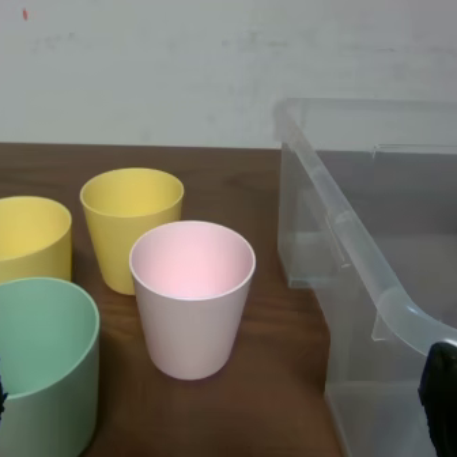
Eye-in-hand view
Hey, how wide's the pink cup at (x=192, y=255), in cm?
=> approx. 6.6cm
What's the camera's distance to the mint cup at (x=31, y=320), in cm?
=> approx. 25.3cm
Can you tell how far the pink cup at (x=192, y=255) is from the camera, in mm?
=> approx. 304mm
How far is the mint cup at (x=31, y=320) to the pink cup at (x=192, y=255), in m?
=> approx. 0.109m
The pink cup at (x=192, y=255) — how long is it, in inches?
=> approx. 3.9in
